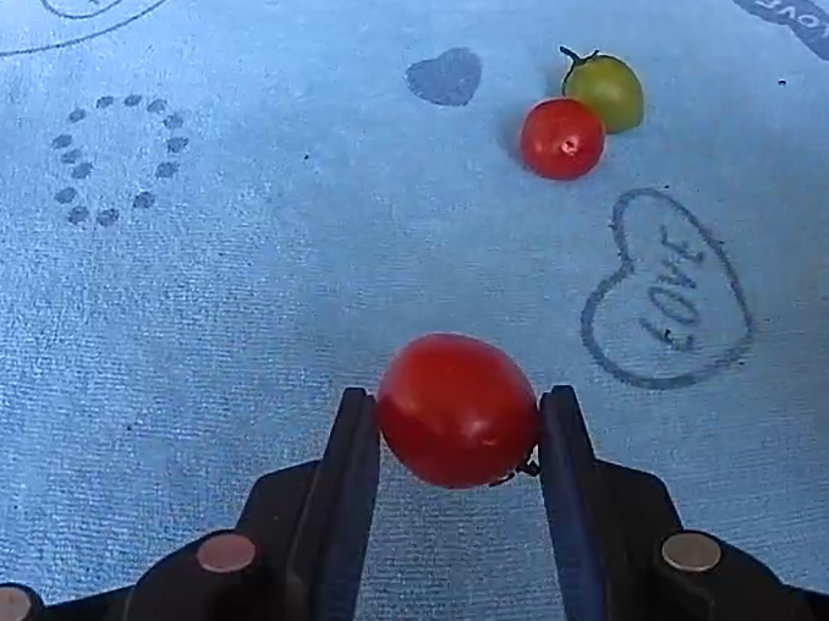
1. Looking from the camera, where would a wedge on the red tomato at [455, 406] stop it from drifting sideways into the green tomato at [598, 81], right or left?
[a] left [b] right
[b]
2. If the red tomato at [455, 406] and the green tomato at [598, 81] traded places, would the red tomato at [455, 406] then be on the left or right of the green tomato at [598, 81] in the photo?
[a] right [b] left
[a]
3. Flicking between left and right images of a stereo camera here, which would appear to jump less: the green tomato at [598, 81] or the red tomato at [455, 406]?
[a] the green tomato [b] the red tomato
[a]
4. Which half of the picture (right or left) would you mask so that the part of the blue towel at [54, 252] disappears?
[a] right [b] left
[b]
